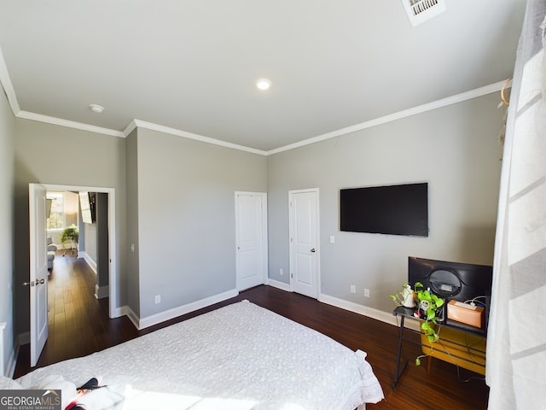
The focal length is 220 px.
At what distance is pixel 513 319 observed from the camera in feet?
2.97

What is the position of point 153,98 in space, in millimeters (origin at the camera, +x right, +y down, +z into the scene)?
(-1325, -1175, 2480)

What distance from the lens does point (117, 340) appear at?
9.14ft

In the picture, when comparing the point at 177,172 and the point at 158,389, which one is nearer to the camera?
the point at 158,389

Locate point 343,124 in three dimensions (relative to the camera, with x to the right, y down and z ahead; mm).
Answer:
(1042, -1194, 3322)

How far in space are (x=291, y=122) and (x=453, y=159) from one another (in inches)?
80.2

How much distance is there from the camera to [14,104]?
2.46 metres

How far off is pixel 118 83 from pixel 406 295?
347 centimetres

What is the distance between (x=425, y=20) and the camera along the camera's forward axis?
151 centimetres

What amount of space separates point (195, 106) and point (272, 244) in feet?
9.80

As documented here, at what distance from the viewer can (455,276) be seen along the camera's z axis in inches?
79.4

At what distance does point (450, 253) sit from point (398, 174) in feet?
3.61

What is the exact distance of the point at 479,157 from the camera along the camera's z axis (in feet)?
7.90

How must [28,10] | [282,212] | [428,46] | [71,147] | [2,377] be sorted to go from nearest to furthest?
[2,377], [28,10], [428,46], [71,147], [282,212]

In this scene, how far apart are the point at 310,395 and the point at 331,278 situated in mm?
2573

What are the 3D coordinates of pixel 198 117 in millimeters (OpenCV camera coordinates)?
(-998, -1169, 2998)

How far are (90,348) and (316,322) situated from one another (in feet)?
9.15

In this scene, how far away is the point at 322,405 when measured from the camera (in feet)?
4.16

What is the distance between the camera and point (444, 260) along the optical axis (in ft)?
8.60

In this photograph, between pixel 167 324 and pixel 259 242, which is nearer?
pixel 167 324

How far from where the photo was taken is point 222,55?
181 centimetres

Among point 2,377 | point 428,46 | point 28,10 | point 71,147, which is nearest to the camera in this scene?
point 2,377

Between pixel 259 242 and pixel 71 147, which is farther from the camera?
pixel 259 242
